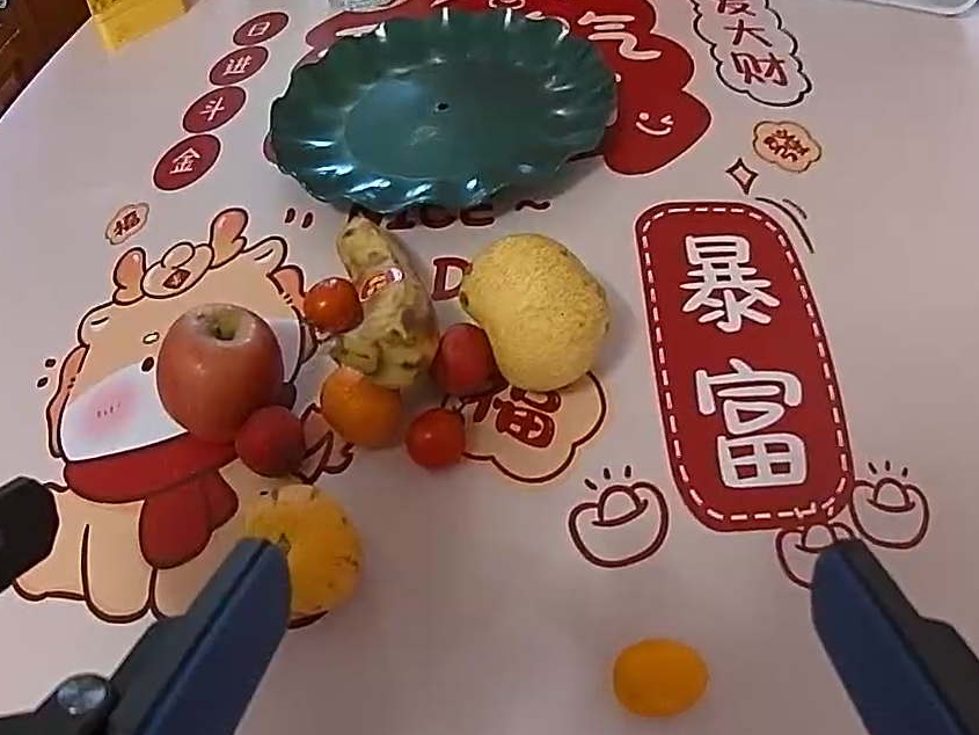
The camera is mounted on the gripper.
Real-world size check: is the small kumquat or the yellow pear larger?
Answer: The yellow pear
Pick the small kumquat as your reference: is the dark green scalloped plate at 441,116 to the left or to the right in the frame?
Answer: Left
To get to the small kumquat, which way along the depth axis does the dark green scalloped plate at 441,116 move, closer to the camera or farther from it?
Answer: Closer
To bring the red apple to the spotted banana, is the motion to the right or to the left in the image?
Answer: Right
Which way along the image's horizontal axis does the spotted banana need to go to meet the yellow pear? Reply with left or right.
Answer: Right
which way does the yellow pear need to move to get to the large yellow orange at 314,548? left or right?
Answer: Left
